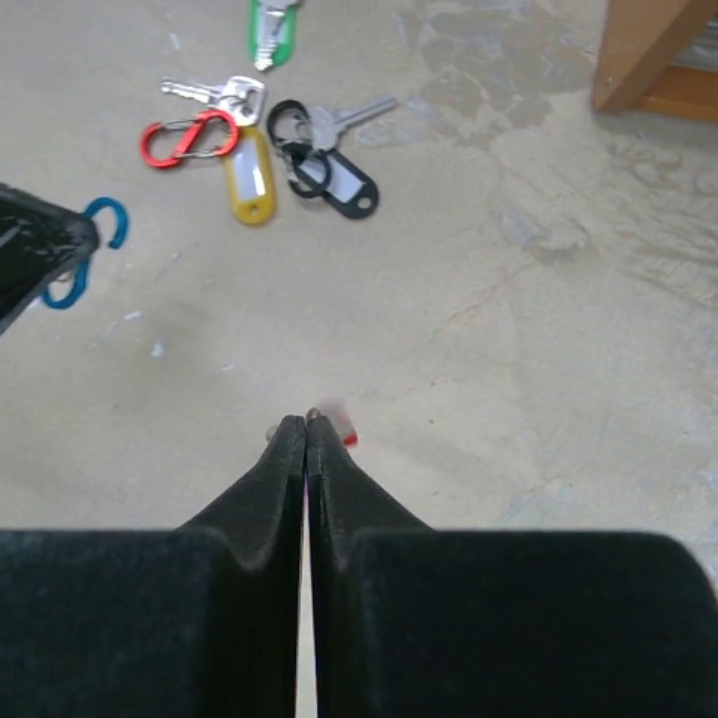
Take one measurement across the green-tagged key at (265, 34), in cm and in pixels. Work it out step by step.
Actual span ≈ 2.3 cm
Edge pixels: (248, 34), (293, 36)
Span in the image = sqrt((293 - 248)^2 + (36 - 34)^2) = 45 px
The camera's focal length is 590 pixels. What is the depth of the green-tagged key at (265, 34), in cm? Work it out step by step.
Depth = focal length * actual span / span in the image = 590 * 2.3 / 45 = 30.2 cm
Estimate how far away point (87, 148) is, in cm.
29.9
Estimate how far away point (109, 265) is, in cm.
29.6
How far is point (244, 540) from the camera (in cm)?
7.4
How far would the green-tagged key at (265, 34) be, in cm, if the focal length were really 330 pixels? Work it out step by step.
Depth = focal length * actual span / span in the image = 330 * 2.3 / 45 = 16.9 cm
